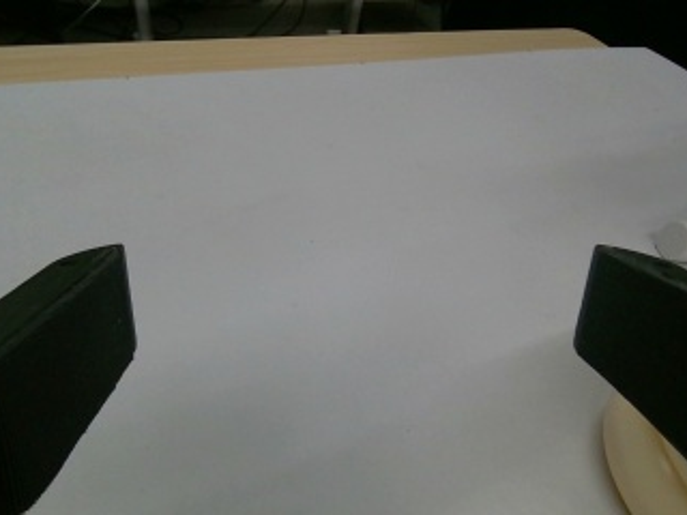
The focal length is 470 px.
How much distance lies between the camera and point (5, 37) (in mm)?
1430

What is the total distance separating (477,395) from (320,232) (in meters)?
0.12

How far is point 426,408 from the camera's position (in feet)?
0.67

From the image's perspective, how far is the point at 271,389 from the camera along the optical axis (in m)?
0.20

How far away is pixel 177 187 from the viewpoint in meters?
0.27

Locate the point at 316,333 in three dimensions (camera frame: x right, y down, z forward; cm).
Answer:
(-1.3, 3.6, 22.0)

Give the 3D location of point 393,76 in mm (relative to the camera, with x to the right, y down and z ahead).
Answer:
(44, -160, 412)

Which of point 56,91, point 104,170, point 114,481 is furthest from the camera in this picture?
point 56,91

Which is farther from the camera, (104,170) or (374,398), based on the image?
(104,170)

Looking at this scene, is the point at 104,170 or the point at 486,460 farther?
the point at 104,170

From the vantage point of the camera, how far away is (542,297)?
0.864 feet

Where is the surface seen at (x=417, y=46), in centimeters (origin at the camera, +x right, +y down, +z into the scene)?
(8.0, -23.1, 51.0)

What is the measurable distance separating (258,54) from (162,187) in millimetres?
227

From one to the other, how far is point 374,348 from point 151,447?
0.10 metres

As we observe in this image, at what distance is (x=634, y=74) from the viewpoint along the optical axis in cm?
51.4

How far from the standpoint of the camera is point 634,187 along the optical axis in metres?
0.36

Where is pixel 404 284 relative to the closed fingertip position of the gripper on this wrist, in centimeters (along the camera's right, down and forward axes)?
(2.7, 0.8, 13.8)

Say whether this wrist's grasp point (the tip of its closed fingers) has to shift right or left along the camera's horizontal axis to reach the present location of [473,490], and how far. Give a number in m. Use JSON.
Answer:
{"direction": "right", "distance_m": 0.046}

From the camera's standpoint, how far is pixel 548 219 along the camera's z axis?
31.1 centimetres

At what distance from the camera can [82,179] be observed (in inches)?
10.20

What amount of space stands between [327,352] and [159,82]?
0.25 meters

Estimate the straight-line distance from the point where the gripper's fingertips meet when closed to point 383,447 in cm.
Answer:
10.5

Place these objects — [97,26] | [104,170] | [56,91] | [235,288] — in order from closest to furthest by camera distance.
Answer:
[235,288] → [104,170] → [56,91] → [97,26]

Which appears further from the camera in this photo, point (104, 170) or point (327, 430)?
point (104, 170)

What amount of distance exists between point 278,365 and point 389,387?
0.05m

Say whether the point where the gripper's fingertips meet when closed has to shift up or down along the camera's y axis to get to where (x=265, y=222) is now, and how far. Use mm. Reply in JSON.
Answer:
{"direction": "up", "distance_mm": 27}
